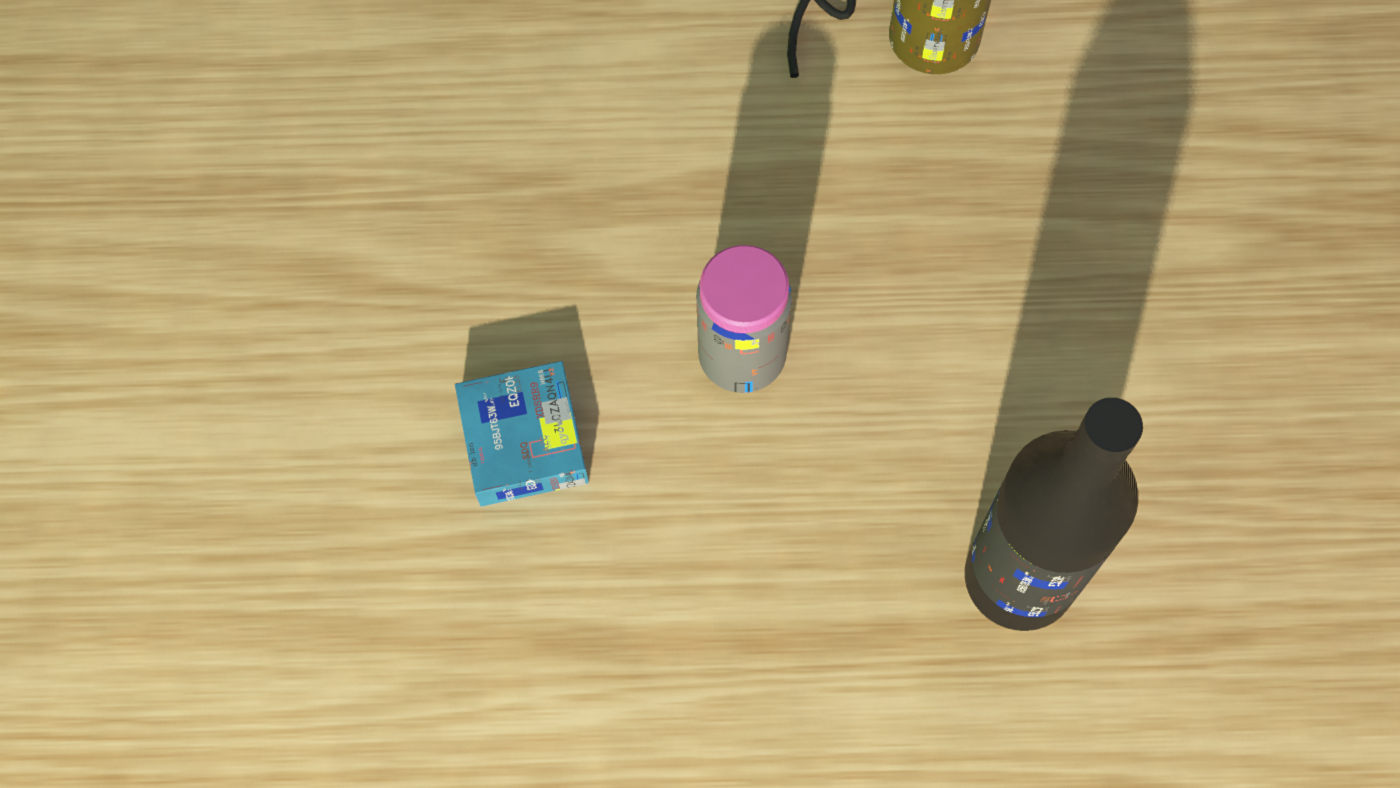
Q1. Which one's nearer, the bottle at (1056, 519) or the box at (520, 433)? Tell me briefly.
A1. The bottle.

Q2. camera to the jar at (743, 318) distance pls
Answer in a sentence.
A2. It's 1.12 m away.

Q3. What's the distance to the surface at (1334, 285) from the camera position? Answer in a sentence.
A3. It's roughly 1.25 m from the lens.

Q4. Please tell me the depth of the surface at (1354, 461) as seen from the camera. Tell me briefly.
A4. Roughly 1.21 m from the viewpoint.

